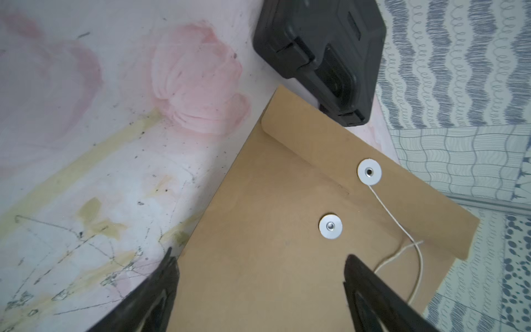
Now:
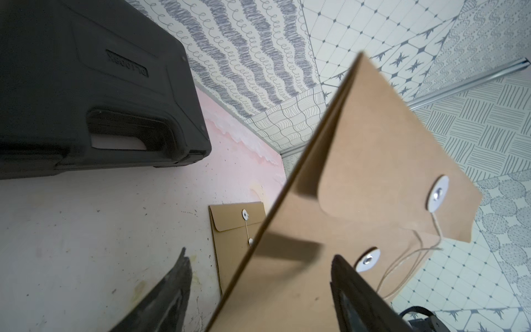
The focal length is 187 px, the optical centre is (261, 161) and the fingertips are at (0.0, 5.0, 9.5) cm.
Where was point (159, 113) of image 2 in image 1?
[353, 70]
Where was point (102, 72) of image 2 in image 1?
[341, 24]
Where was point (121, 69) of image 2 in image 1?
[349, 27]
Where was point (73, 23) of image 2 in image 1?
out of view
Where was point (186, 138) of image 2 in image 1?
[359, 100]
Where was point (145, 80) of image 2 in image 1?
[356, 42]
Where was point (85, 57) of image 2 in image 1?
[339, 11]
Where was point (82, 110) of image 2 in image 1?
[326, 42]
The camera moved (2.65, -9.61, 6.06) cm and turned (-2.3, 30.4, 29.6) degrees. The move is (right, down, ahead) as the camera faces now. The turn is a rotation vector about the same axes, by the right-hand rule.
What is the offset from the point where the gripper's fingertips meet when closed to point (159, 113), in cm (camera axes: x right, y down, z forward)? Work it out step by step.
Match in image 1: (353, 70)
Lens distortion: small
Corrected for the turn = (353, 70) rotated by (2.3, -30.4, -29.6) degrees = (196, 57)
Disparity in y = 57 - 113 = -56 px
Pixels from centre = 57 - 161 = -104 px
Depth = (focal length × move down - pixels from centre × move ahead) / disparity = (187 × (-9.61) - (-104) × 6.06) / (-56) = (-1797.07 - (-630.24)) / (-56) = -1166.83 / (-56) = 20.8 cm
Right of the camera ≈ -11.3 cm
Down from the camera ≈ -5.0 cm
Offset = (right, down, depth) - fingertips = (-11.3, -5.0, 20.8) - (0.0, 5.0, 9.5) = (-11.3, -10.0, 11.3) cm
Between the fingers? no
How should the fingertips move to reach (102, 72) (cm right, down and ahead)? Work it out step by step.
Match in image 1: (341, 24)
Lens distortion: small, but non-square pixels can throw off triangulation
Estimated depth ≈ 17.1 cm
Right of the camera ≈ -14.6 cm
Down from the camera ≈ -7.6 cm
Offset = (right, down, depth) - fingertips = (-14.6, -7.6, 17.1) - (0.0, 5.0, 9.5) = (-14.6, -12.6, 7.6) cm
Between the fingers? no
